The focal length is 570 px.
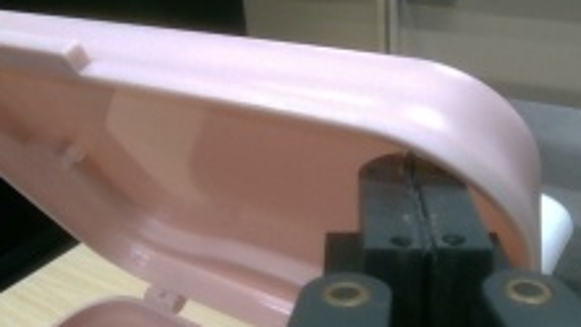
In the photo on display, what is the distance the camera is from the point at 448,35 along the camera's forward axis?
153.9 cm

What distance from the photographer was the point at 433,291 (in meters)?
0.076

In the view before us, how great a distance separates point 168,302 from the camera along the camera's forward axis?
11.00 inches

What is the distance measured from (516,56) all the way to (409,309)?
1.528m

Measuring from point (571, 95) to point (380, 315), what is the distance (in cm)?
154.9

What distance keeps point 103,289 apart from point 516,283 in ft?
1.552

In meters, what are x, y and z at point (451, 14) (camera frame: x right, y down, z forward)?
(0.437, -0.405, 1.504)

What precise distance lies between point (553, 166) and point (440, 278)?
6.266 ft

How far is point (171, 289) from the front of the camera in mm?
282

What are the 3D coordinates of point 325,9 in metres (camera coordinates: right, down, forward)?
(0.110, -0.466, 1.715)

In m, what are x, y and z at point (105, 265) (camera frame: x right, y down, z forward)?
(-0.162, 0.090, 0.524)

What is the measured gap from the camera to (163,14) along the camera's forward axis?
55.27 inches

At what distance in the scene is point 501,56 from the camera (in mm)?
1482

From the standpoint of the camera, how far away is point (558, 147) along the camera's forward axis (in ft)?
6.237

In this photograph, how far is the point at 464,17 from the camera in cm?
148.7

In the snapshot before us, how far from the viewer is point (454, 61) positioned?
61.80 inches

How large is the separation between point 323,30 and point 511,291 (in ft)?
5.718
